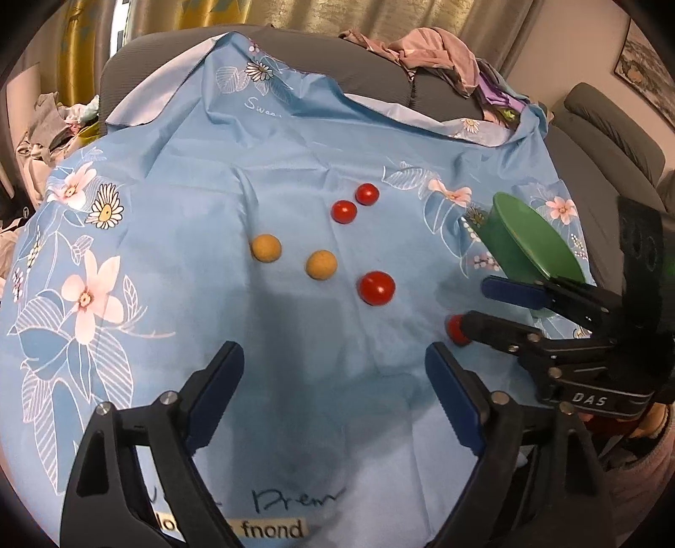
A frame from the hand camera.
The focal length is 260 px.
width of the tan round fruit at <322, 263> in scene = 1.0 in
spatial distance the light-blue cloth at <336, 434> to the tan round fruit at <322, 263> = 5.5 in
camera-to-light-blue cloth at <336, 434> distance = 5.1 in
